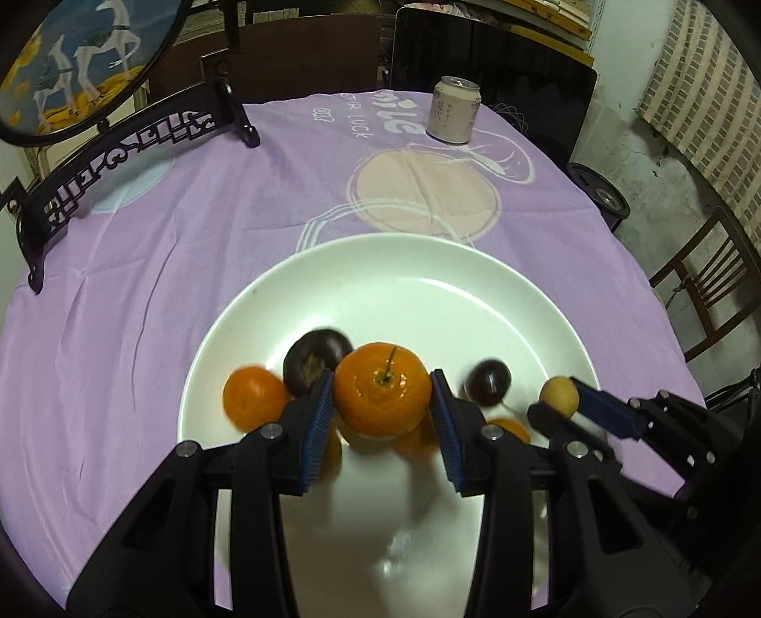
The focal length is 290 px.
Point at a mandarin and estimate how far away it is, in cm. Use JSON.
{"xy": [381, 396], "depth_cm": 9.9}
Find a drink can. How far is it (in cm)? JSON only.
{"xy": [451, 116], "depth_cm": 31.8}
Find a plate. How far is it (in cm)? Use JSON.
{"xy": [547, 304], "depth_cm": 18.2}
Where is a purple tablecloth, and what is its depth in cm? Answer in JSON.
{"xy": [191, 228], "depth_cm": 22.9}
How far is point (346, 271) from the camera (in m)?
0.19
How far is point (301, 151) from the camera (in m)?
0.31
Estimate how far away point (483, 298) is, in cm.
19.9
